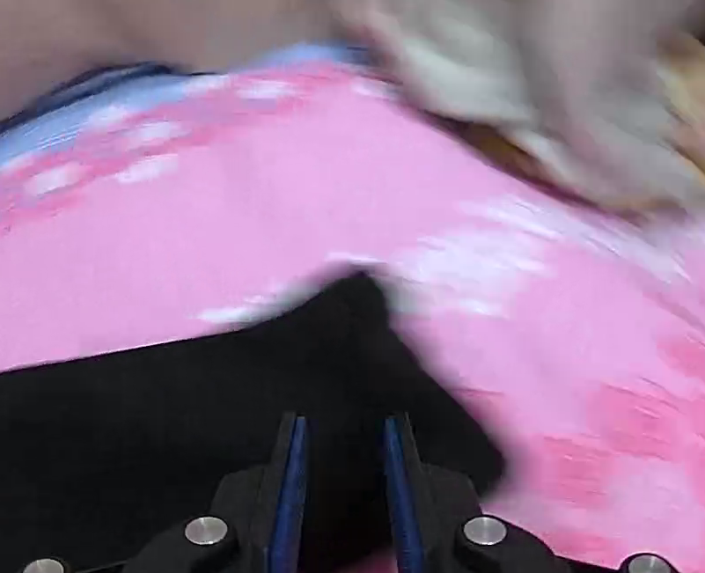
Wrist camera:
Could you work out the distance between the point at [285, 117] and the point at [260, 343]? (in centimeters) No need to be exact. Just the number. 23
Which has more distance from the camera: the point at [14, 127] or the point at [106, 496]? point at [14, 127]
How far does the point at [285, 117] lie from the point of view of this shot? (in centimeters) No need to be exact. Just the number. 42
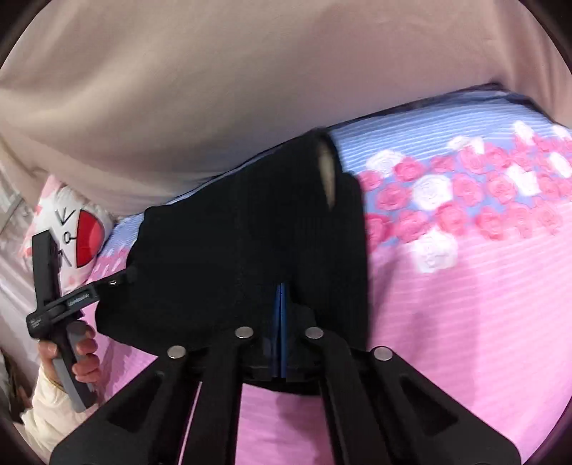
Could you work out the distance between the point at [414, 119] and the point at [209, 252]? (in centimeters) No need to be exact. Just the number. 27
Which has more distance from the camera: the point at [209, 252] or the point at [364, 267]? point at [209, 252]
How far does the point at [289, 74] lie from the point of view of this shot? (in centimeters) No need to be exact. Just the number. 16
